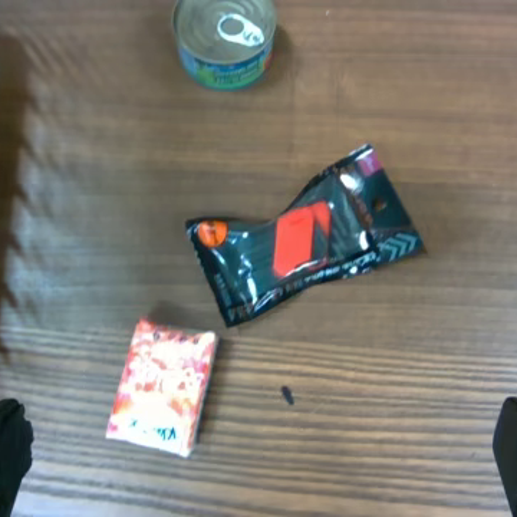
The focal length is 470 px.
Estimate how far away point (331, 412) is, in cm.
30.3
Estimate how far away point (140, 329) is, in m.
0.284
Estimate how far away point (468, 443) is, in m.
0.301
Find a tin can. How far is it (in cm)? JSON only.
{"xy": [223, 28], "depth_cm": 33.5}
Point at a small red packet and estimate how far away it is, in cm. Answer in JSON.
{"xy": [155, 414], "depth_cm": 27.0}
